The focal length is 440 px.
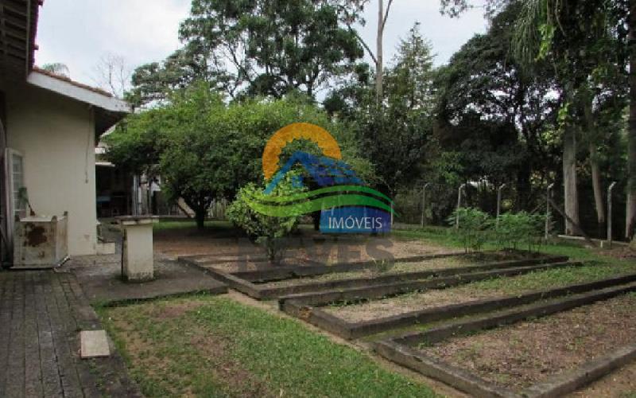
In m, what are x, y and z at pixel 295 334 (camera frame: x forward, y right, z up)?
(4.55, -0.23, -1.39)

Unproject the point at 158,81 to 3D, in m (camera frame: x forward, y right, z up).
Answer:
(28.42, -10.22, 7.52)

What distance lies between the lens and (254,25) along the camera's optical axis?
21062 millimetres

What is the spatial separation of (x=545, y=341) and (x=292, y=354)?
8.63 feet

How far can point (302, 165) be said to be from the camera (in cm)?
1116

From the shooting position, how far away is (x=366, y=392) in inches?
128

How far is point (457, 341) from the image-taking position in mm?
4531

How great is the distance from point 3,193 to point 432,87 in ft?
60.0

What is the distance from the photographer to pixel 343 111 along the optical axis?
21250 mm

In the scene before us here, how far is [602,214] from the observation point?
46.9ft

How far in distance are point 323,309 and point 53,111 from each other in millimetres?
6425

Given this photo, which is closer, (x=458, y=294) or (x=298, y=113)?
(x=458, y=294)

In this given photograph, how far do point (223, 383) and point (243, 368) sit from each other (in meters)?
0.32

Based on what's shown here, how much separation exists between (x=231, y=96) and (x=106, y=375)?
21334 millimetres

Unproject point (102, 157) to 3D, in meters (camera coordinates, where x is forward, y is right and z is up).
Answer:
(15.72, -7.65, 1.48)

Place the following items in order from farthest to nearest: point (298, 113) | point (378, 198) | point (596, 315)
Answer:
1. point (378, 198)
2. point (298, 113)
3. point (596, 315)

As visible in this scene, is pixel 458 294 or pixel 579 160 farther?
pixel 579 160

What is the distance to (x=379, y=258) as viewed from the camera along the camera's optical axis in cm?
986

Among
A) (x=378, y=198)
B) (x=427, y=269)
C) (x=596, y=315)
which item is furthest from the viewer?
(x=378, y=198)

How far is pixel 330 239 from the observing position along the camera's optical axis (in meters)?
13.5

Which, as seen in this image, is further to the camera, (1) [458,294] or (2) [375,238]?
(2) [375,238]

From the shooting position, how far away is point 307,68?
2181 cm

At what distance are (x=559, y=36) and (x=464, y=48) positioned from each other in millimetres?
10461
